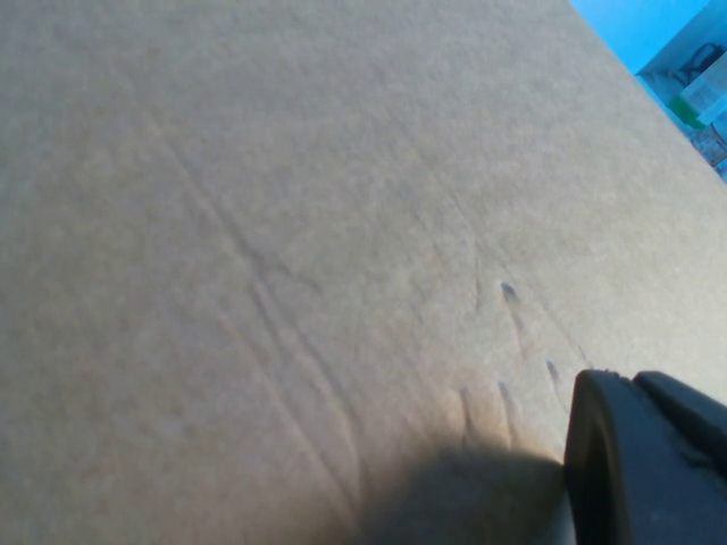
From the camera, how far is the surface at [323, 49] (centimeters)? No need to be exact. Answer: Maybe 16 cm.
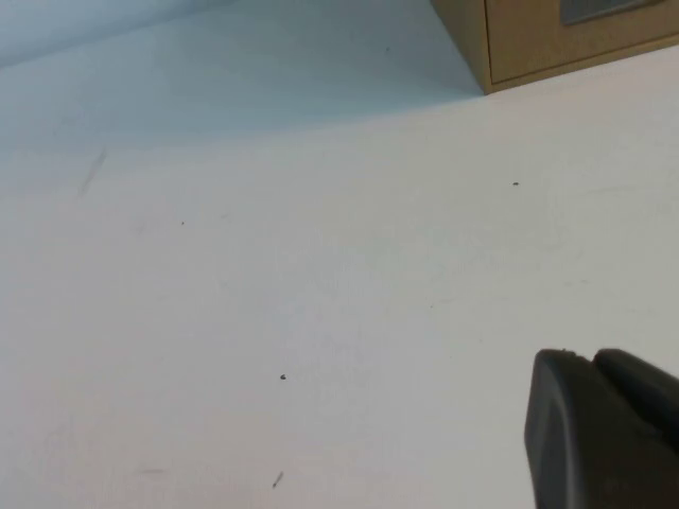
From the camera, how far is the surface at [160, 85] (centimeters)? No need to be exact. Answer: Maybe 49 cm.
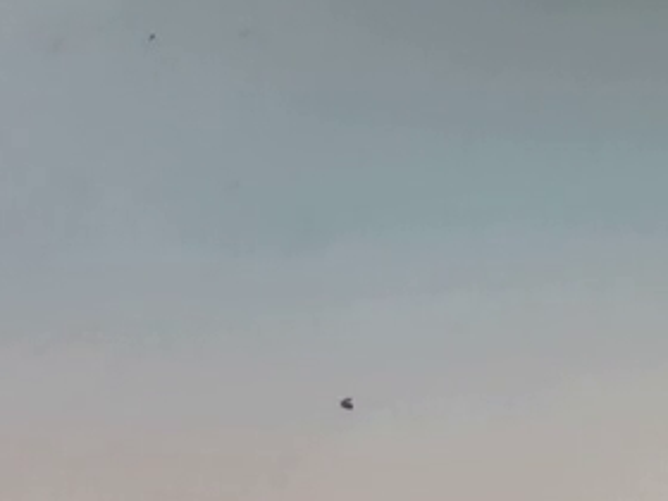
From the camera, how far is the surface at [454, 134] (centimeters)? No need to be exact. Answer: Maybe 29 cm.
